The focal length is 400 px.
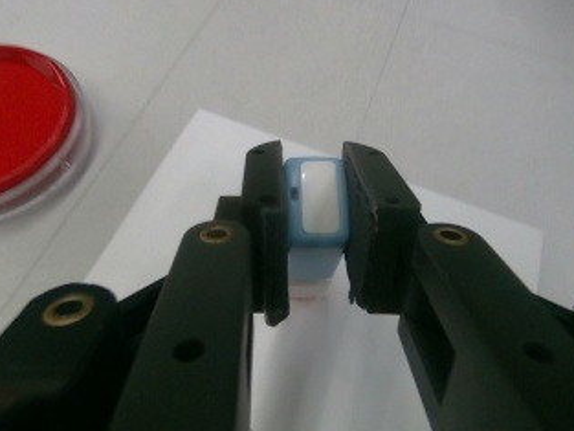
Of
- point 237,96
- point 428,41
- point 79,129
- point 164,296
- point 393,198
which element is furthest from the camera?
point 428,41

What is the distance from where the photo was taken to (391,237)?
0.281 ft

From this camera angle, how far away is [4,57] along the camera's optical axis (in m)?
0.164

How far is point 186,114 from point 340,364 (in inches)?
4.66

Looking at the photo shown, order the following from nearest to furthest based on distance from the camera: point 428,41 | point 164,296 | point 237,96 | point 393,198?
point 164,296
point 393,198
point 237,96
point 428,41

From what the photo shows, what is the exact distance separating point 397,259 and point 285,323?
5.9cm

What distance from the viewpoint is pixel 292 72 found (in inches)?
7.33

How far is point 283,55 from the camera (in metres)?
0.191

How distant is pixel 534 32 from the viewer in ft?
0.679

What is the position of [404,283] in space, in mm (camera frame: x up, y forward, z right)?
(-15, 88, 26)

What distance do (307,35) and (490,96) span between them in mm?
92

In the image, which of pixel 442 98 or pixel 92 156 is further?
pixel 442 98

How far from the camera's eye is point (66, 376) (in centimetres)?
4.9

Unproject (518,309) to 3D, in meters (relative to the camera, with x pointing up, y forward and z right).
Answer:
(-0.014, 0.061, 0.035)

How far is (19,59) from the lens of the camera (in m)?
0.163

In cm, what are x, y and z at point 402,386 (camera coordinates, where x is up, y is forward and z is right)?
(-5.5, 12.8, 3.7)

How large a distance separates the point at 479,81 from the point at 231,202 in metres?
0.153

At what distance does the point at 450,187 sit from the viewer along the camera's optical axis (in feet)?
0.530

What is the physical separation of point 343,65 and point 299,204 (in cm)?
11.3

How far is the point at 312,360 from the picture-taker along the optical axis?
5.11 inches

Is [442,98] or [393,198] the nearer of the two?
[393,198]
